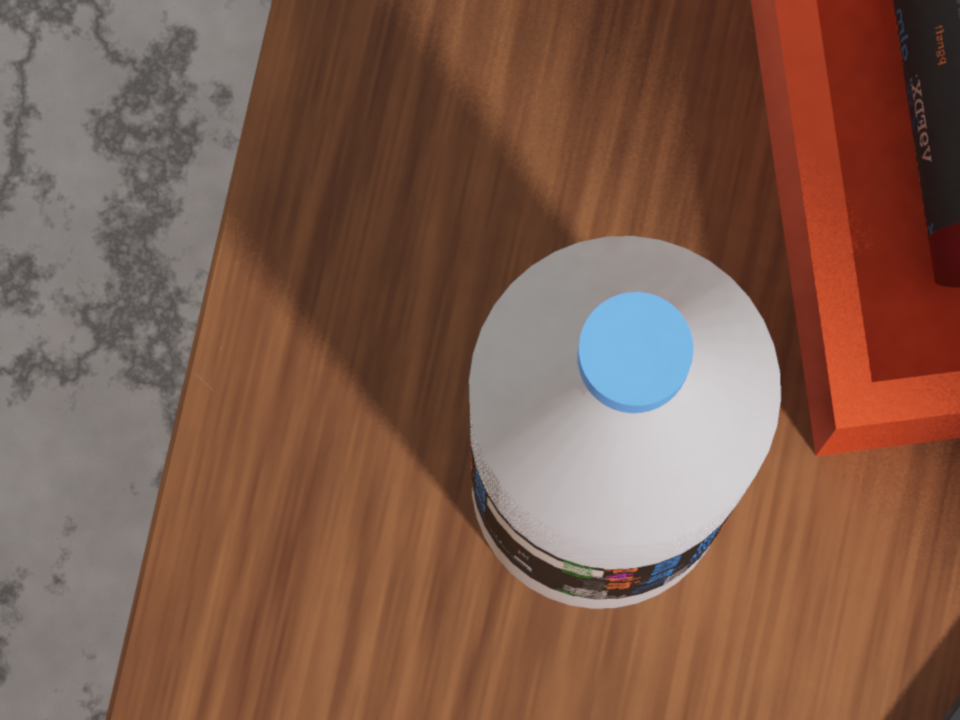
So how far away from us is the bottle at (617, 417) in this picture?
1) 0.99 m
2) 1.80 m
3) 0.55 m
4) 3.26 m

1

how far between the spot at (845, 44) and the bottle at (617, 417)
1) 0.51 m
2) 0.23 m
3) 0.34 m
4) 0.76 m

3

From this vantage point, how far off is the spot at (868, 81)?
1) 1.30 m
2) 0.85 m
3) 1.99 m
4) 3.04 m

1

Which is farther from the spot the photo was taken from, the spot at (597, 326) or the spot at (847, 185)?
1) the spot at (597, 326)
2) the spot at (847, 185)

2

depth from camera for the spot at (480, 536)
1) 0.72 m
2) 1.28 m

2

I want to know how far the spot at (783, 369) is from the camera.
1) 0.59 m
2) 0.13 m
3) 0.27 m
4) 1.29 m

4

